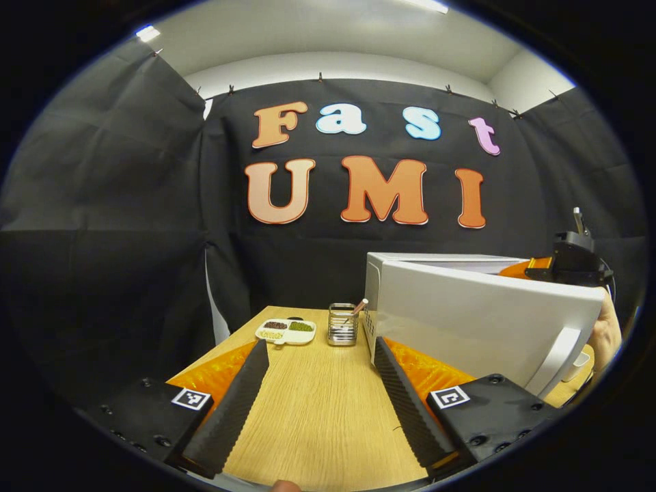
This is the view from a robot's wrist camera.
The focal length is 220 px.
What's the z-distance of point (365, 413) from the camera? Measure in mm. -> 253
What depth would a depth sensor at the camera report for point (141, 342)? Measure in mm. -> 485
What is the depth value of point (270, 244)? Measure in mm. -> 926
